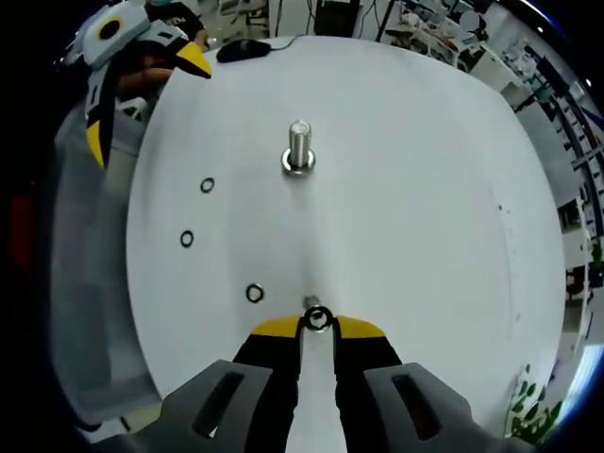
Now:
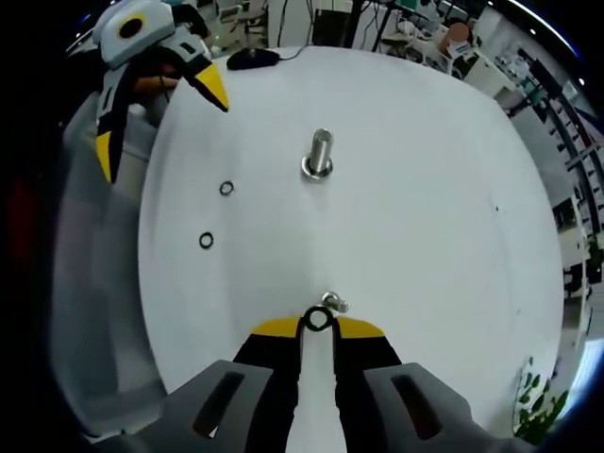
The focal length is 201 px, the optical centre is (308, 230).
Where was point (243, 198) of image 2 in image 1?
[223, 194]
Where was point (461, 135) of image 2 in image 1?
[461, 128]
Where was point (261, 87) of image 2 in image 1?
[249, 79]
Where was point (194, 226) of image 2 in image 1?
[176, 225]
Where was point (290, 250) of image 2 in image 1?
[269, 250]
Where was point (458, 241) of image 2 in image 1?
[454, 241]
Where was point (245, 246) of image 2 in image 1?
[224, 245]
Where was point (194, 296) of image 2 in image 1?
[176, 295]
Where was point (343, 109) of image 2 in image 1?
[333, 100]
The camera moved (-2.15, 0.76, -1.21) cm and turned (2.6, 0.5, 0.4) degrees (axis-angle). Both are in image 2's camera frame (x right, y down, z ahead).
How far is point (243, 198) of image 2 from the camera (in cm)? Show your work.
In image 1: (223, 194)
Lens distortion: too large to triangulate
Estimated depth ≈ 21.7 cm
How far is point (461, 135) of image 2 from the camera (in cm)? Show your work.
In image 1: (461, 128)
Lens distortion: too large to triangulate
Estimated depth ≈ 29.3 cm
